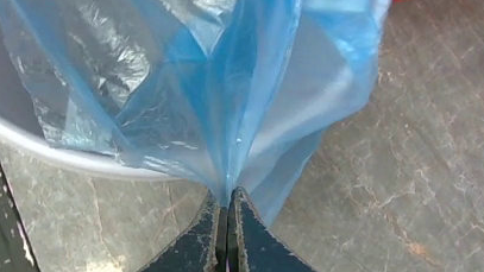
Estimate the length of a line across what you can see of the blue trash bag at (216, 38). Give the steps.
Real span: about 17.1 cm
Endpoints: (5, 38), (379, 38)
Span in pixels = 379 - 5 = 374 px
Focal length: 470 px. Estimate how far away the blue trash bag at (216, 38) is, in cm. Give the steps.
Depth = focal length * real span / span in pixels = 470 * 17.1 / 374 = 21.5 cm
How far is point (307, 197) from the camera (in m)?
0.493
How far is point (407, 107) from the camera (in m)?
0.518
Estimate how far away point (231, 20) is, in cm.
20.1
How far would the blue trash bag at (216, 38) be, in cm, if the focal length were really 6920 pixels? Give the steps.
Depth = focal length * real span / span in pixels = 6920 * 17.1 / 374 = 316.4 cm
